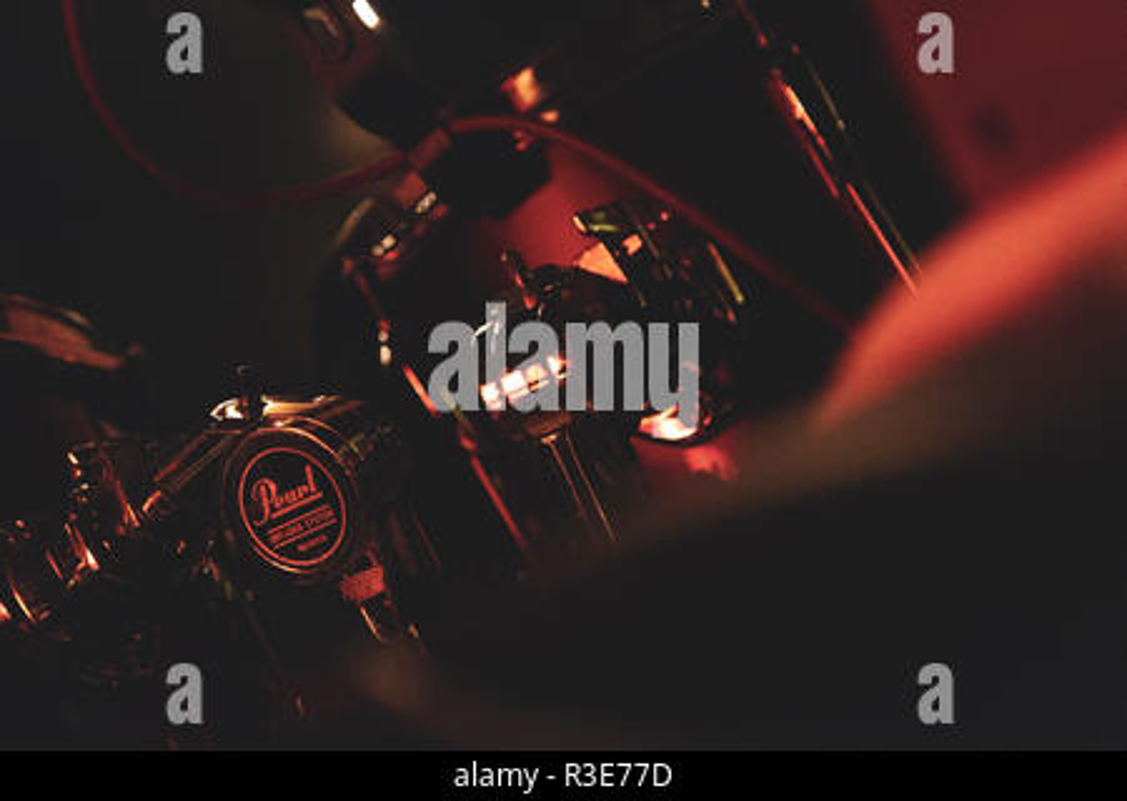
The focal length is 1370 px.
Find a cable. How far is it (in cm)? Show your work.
Pixel: (662, 198)
Opposite edges: (462, 118), (852, 324)
Span in the image = sqrt((852 - 462)^2 + (324 - 118)^2) = 441 px
Real span ≈ 17.0 cm
Depth = focal length * real span / span in the image = 1370 * 17.0 / 441 = 52.8 cm
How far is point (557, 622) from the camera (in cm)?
60.7
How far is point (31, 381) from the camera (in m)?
0.689
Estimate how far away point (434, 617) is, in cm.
61.6
